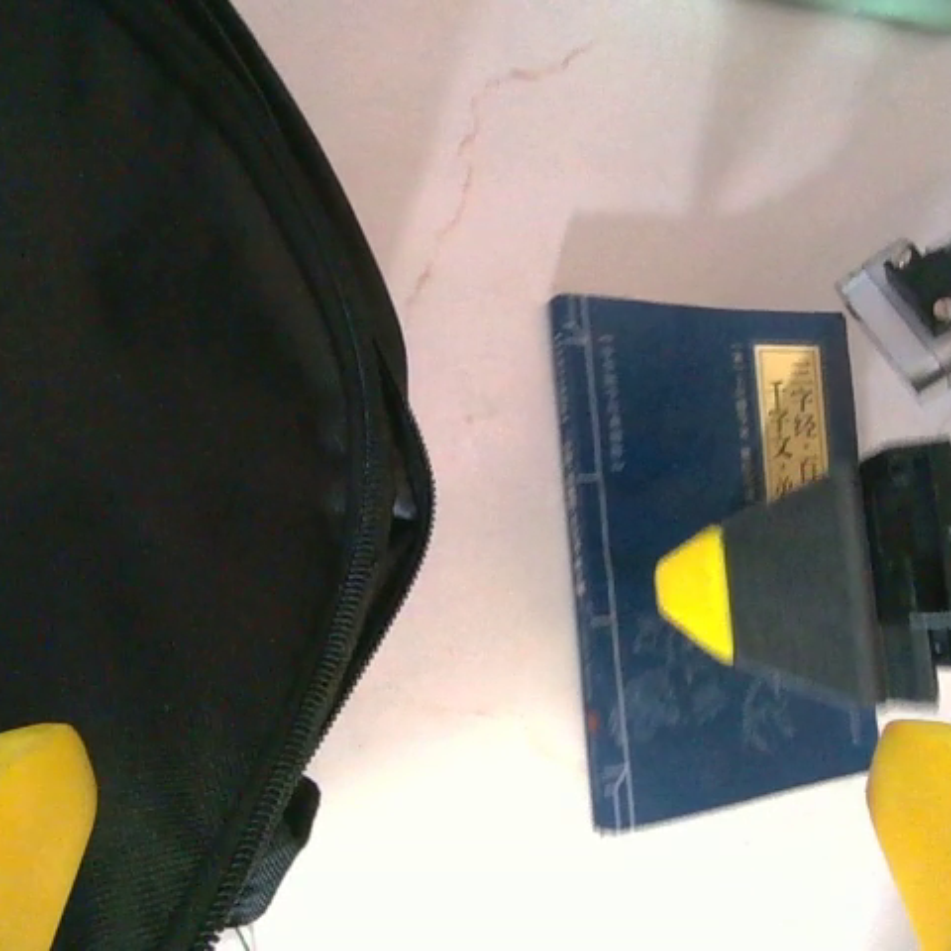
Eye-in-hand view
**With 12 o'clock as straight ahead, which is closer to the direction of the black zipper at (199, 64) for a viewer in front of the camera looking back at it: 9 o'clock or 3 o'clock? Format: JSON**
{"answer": "3 o'clock"}

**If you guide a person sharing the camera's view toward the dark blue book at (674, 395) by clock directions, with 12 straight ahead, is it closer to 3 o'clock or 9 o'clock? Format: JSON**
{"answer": "3 o'clock"}

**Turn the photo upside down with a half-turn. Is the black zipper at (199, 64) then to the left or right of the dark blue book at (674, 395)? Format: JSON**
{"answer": "right"}

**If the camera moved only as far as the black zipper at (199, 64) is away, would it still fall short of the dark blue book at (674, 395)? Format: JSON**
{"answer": "yes"}

